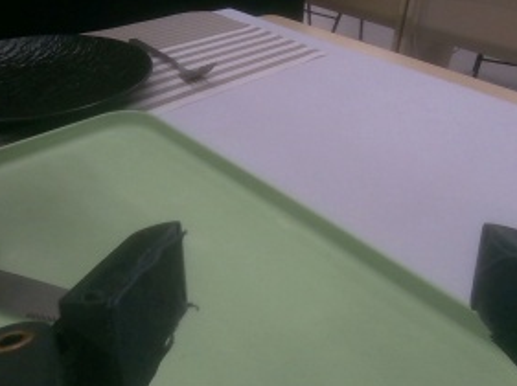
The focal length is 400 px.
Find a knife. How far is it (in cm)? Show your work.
Location: (24, 296)
Edges: (0, 310), (11, 273)
Apparent size = √((11 − 0)² + (310 − 273)²) = 39 px
Real size ≈ 2.1 cm
Distance from the camera = focal length × real size ÷ apparent size = 400 × 2.1 ÷ 39 = 21.5 cm
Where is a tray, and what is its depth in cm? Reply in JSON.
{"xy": [326, 350], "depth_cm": 19.6}
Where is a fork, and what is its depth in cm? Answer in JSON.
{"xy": [190, 74], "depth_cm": 43.6}
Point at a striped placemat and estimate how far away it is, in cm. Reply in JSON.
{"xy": [199, 37], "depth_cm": 52.6}
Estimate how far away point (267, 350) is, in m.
0.195
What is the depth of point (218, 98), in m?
0.399
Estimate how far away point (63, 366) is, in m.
0.060
